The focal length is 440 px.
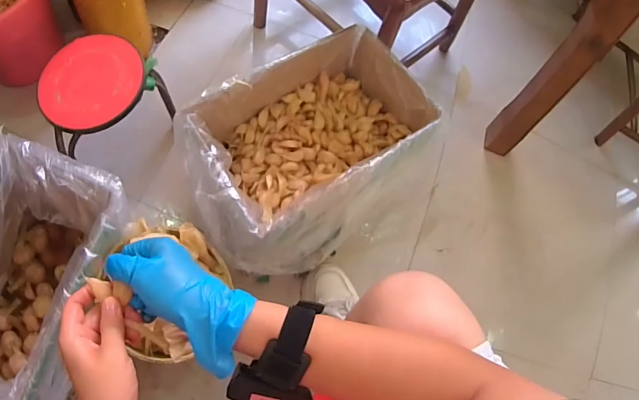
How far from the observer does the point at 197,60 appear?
1.066 metres

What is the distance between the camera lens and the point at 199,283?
0.331 meters

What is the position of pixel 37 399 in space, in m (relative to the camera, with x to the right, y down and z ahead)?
(-0.381, 0.301, 0.489)

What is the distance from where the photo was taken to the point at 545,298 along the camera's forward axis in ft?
2.954

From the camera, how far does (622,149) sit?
1.123 meters

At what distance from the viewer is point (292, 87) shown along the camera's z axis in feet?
2.676

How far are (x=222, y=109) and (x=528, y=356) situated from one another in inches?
32.20

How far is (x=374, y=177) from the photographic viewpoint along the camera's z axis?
2.272 ft

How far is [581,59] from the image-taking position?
70.9 cm

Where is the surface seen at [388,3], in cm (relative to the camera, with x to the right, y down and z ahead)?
(12.6, -32.9, 69.9)

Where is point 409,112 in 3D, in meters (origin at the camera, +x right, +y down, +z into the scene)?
(0.167, -0.157, 0.792)

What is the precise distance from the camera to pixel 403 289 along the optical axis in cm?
42.3

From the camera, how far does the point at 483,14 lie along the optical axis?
1.181 metres
